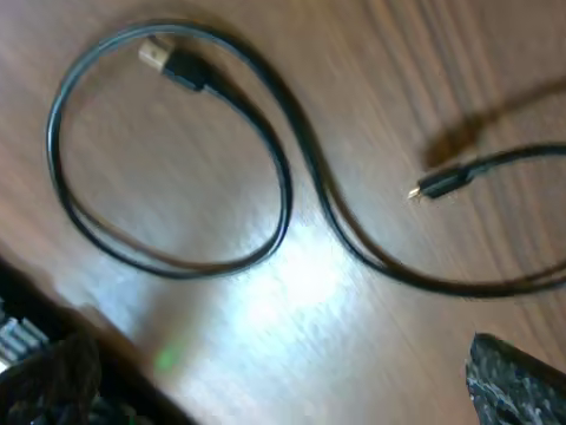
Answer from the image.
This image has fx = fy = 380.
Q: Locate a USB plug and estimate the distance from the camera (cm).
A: (178,64), 19 cm
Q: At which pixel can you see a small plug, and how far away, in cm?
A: (443,182), 20 cm
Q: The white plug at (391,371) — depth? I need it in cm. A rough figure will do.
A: Not visible
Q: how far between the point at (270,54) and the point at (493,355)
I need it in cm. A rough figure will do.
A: 16 cm
